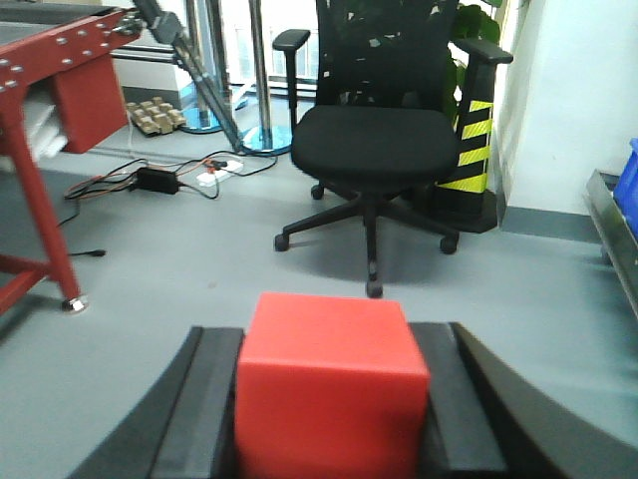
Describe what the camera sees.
A red block is at the gripper in the foreground, with a black office chair on a grey floor behind it, a red metal frame and some cables to the left, and a yellow-and-black striped post behind the chair.
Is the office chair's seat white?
No, the office chair's seat is black.
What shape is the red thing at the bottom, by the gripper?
It's a block, roughly a cube, with softly rounded corners.
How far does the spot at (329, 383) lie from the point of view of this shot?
approx. 0.08 m
